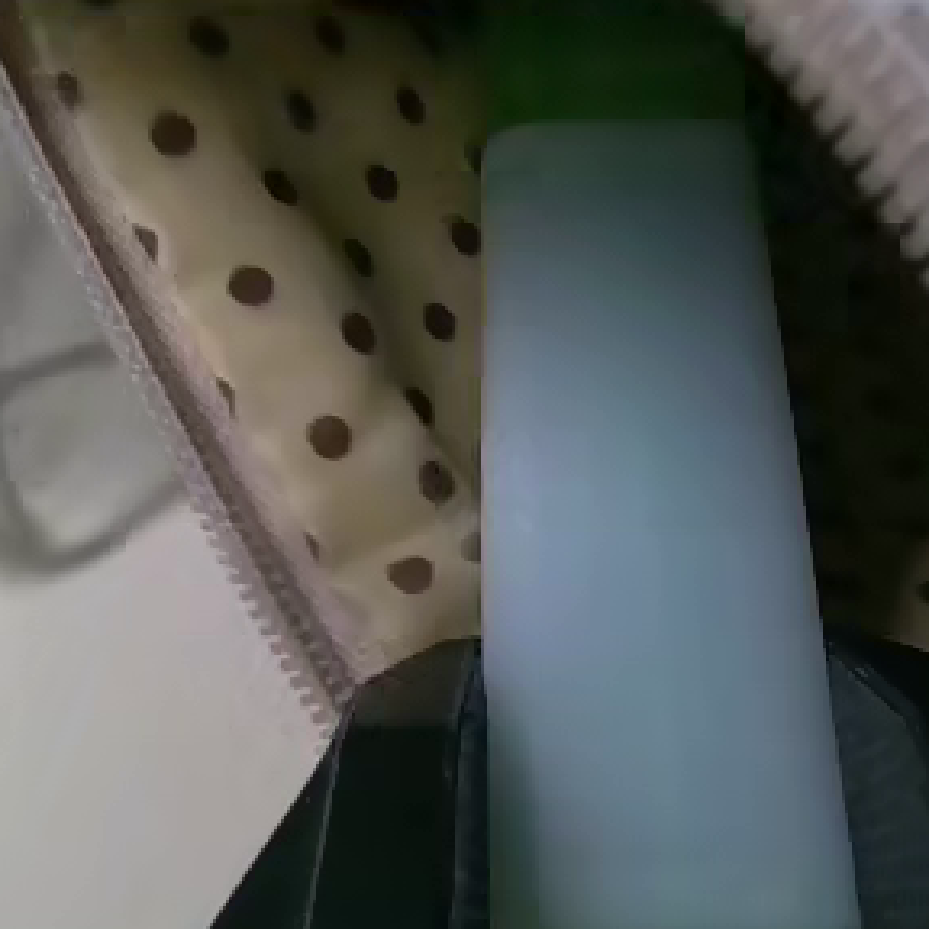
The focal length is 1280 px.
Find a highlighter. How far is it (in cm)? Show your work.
Pixel: (653, 585)
Edges: (481, 498), (800, 485)
Apparent span = sqrt((800 - 481)^2 + (498 - 485)^2) = 319 px
Physical span: about 2.2 cm
Distance from the camera = focal length * physical span / apparent span = 1280 * 2.2 / 319 = 8.8 cm
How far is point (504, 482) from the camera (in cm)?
8.8
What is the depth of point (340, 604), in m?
0.10
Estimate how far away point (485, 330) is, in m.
0.09
